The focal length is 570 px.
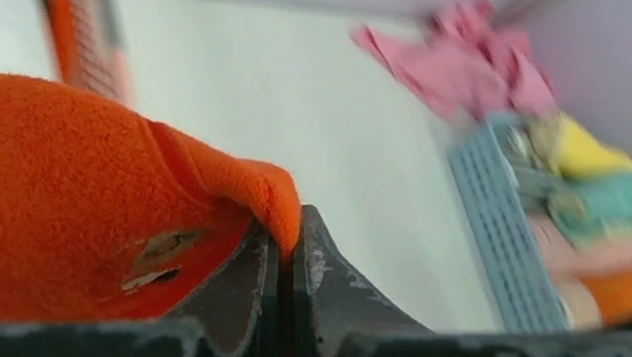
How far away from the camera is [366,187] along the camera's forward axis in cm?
67.3

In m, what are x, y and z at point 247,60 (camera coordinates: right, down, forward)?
(-0.079, -0.137, 0.650)

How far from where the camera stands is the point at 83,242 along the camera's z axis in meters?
0.130

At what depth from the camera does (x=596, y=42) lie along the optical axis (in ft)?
2.722

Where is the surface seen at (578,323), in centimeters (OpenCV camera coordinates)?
(28.5, 15.6, 63.9)

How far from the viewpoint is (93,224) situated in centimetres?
12.8

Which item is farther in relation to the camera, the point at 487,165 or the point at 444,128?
the point at 444,128

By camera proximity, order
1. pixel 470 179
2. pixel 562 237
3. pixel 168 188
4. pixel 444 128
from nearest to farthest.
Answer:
pixel 168 188, pixel 562 237, pixel 470 179, pixel 444 128

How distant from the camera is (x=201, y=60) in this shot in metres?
0.615

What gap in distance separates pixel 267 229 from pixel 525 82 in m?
0.785

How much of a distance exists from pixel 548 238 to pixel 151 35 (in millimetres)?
500

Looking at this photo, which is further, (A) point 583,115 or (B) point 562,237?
(A) point 583,115

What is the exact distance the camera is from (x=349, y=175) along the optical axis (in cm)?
66.6

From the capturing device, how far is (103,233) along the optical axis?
12.9 centimetres

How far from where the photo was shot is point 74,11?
0.518 metres

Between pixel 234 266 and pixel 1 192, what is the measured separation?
6.5cm

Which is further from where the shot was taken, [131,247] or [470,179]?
[470,179]

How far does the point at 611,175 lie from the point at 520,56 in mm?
214

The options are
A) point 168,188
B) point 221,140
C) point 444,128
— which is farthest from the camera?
point 444,128

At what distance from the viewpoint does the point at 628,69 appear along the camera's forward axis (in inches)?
31.42

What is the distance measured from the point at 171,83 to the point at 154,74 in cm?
2.0

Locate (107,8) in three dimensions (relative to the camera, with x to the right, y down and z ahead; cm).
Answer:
(-18.3, -14.9, 48.5)

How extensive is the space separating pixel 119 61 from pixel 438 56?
0.480 m
